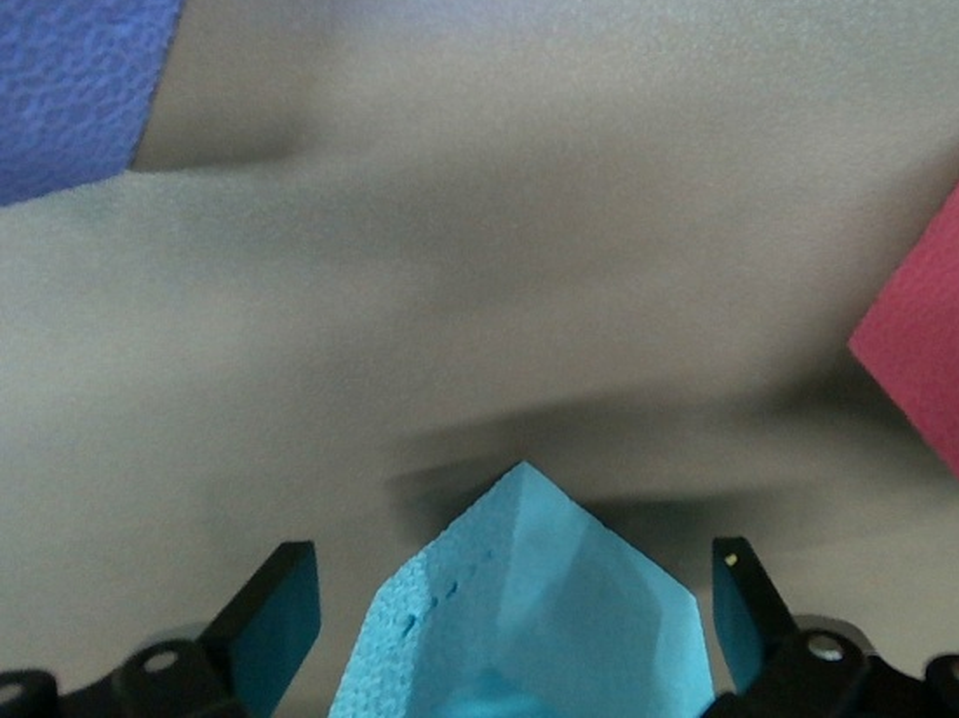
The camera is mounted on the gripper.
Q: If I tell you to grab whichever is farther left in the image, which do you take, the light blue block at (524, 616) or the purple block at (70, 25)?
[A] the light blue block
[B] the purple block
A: B
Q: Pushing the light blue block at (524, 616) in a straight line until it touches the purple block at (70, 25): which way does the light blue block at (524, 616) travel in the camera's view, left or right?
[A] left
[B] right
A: A
